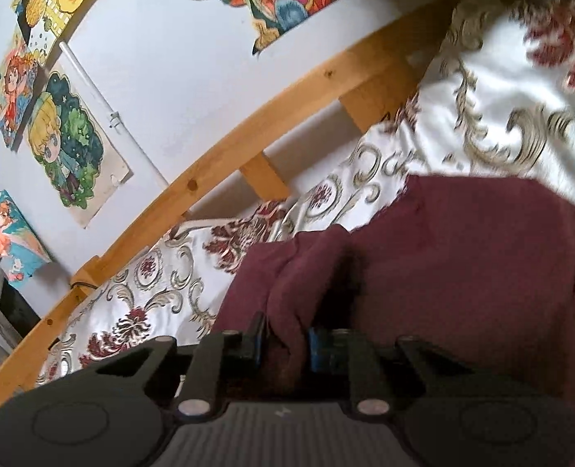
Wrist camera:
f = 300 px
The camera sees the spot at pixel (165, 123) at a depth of 52 centimeters.
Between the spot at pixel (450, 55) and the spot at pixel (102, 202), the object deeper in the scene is the spot at pixel (102, 202).
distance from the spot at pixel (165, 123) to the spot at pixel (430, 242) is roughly 51 centimeters
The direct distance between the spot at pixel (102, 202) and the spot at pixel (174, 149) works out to 25 centimeters.
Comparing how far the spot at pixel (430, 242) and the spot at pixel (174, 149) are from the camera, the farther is the spot at pixel (174, 149).
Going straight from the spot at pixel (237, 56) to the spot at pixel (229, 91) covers 7 centimeters.
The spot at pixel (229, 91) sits 48 centimeters from the camera.
